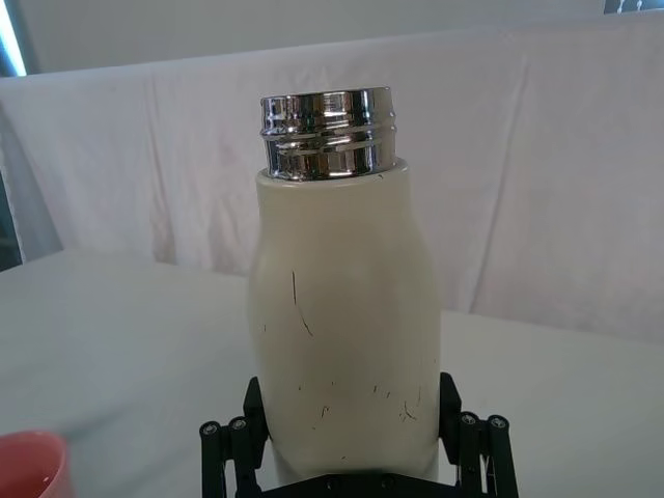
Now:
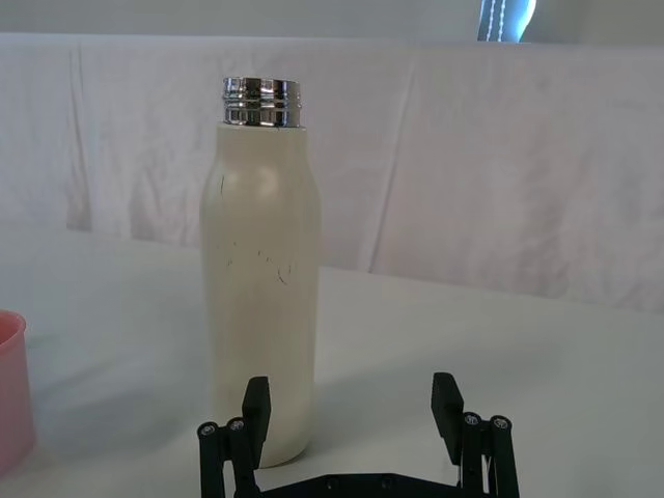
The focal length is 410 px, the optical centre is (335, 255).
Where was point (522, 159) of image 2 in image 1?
out of view
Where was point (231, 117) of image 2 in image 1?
moved
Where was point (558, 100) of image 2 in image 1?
out of view
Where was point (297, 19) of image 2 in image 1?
[376, 12]
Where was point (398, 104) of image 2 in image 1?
[507, 108]
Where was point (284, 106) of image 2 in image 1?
moved
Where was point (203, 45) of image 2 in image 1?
[274, 59]
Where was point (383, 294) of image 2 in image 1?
[493, 347]
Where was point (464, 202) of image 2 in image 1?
[597, 226]
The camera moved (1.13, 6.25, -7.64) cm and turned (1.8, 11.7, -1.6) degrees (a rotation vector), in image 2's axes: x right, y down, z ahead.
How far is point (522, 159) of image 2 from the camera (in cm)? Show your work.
In image 1: out of view, so can't triangulate
Depth ≈ 53.4 cm
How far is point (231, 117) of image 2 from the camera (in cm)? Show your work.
In image 1: it moved, so can't triangulate
Depth ≈ 19.5 cm
